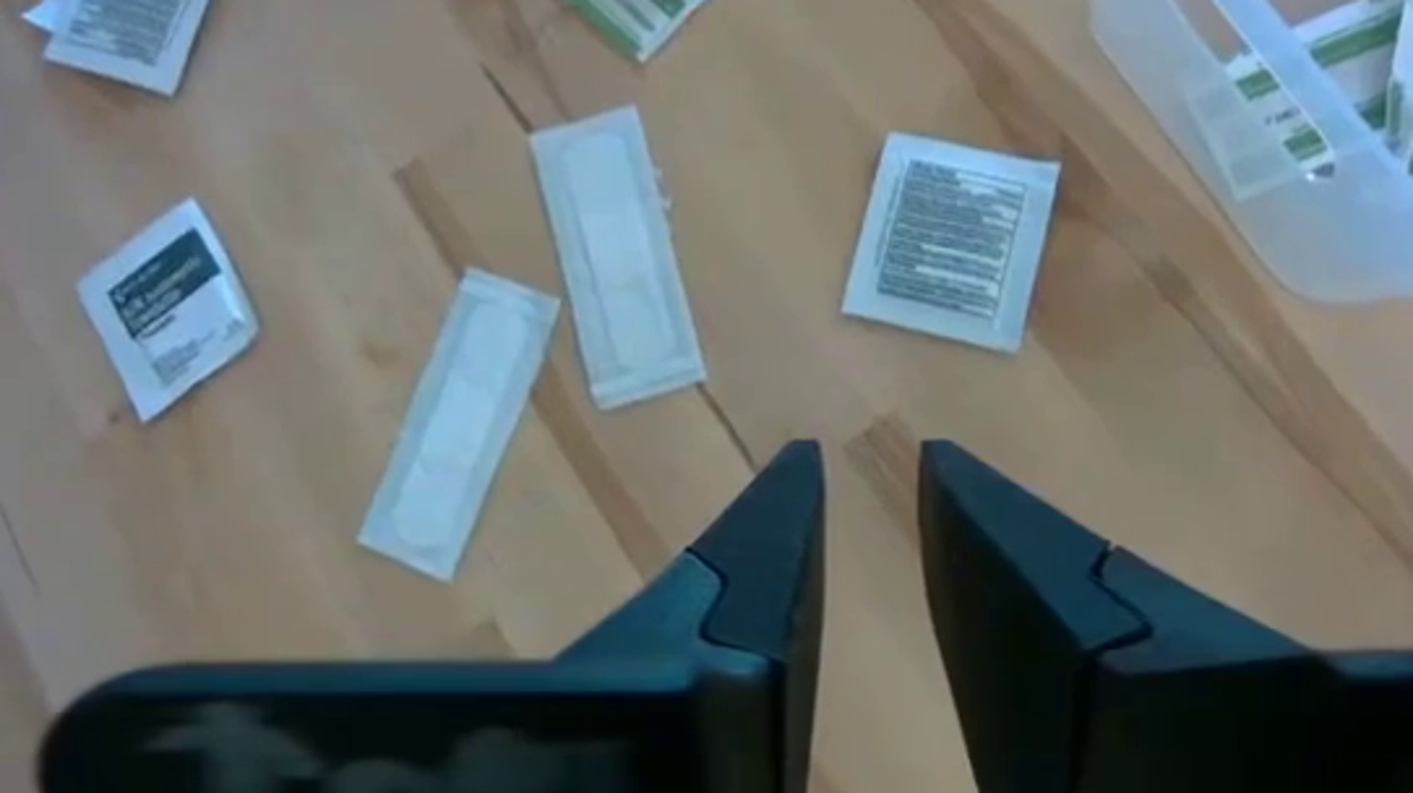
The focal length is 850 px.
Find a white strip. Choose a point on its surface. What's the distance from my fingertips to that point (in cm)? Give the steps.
Where the fingertips would meet: pixel (887, 485), depth: about 10.9 cm
White strip: pixel (501, 319), depth: about 25.9 cm
Forward = object depth - fingertip depth = 25.9 - 10.9 = 15.0 cm
Right of the fingertips: about -10.3 cm
Down from the fingertips: about -2.5 cm
Straight-line distance = sqrt(forward^2 + right^2 + down^2) = sqrt(15.0^2 + (-10.3)^2 + (-2.5)^2) = 18.4 cm
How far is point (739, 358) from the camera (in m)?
0.248
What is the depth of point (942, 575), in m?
0.095
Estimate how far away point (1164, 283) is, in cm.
23.7
